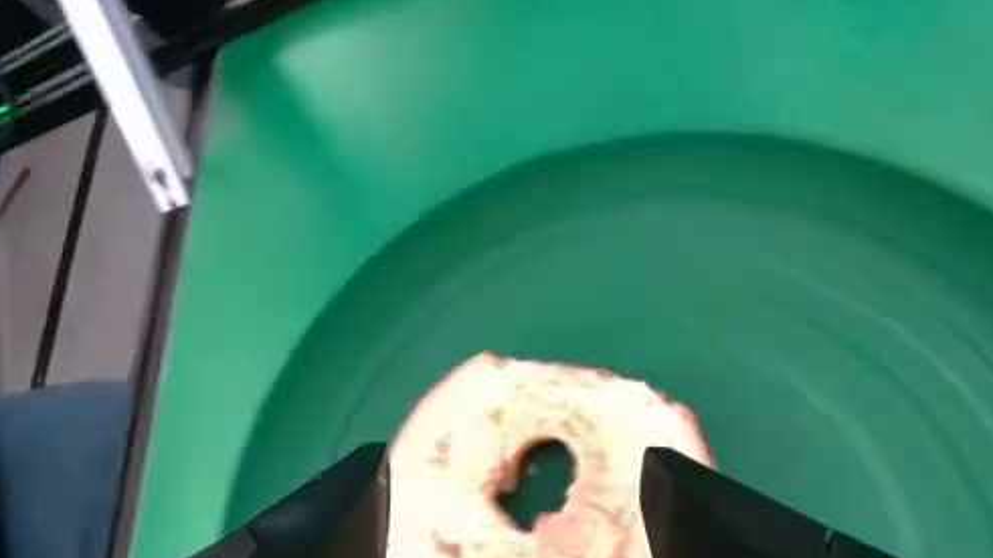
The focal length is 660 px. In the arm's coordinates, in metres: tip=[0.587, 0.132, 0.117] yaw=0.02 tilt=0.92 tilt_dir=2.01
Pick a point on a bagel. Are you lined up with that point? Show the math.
Bagel: pixel (534, 524)
Where the gripper would land if lowered vertically: (630, 545)
Gap right in the picture ≈ -0.025 m
Gap up in the picture ≈ 0.008 m
Picture right, in the arm's axes = (cos(yaw), sin(yaw)) = (cos(0.02), sin(0.02)) = (1.000, 0.020)
Picture up, in the arm's axes = (-sin(yaw), cos(yaw)) = (-0.020, 1.000)
Move = gap right × picture right + gap up × picture up = -0.025 × (1.000, 0.020) + 0.008 × (-0.020, 1.000) = (-0.025, 0.007) m
New position = tip + move = (0.587, 0.132) + (-0.025, 0.007) = (0.562, 0.139) m
Distance to move = √((-0.025)² + 0.007²) = 0.026 m
Lined up (within 0.02 m)? 0.026 ≥ 0.02, so no
